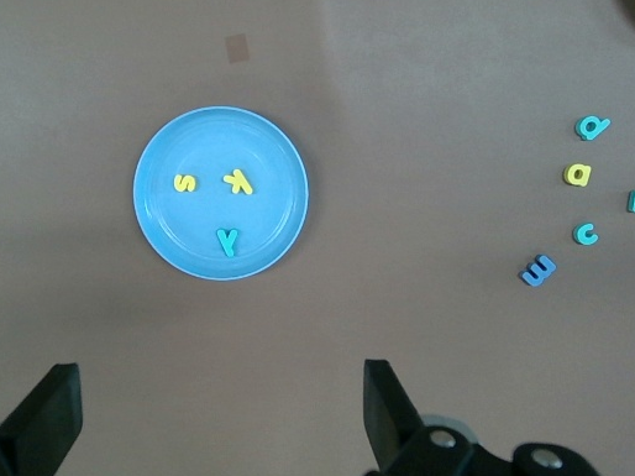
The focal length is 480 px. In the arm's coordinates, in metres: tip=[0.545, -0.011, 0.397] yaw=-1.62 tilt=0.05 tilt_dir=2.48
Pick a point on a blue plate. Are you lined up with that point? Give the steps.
Blue plate: at (276, 141)
Spot straight below the gripper: (256, 198)
Gap right in the image: about 0.024 m
Gap up in the image: about 0.065 m
Image right, in the arm's axes = (cos(yaw), sin(yaw)) = (cos(-1.62), sin(-1.62)) = (-0.049, -0.999)
Image up, in the arm's axes = (-sin(yaw), cos(yaw)) = (0.999, -0.049)
Move = gap right * image right + gap up * image up = 0.024 * (-0.049, -0.999) + 0.065 * (0.999, -0.049) = (0.064, -0.027) m
Goal = tip + move = (0.545, -0.011) + (0.064, -0.027) = (0.609, -0.038) m
Length of the move = sqrt(0.064^2 + (-0.027)^2) = 0.069 m
Lined up (within 0.02 m)? 0.069 >= 0.02, so no
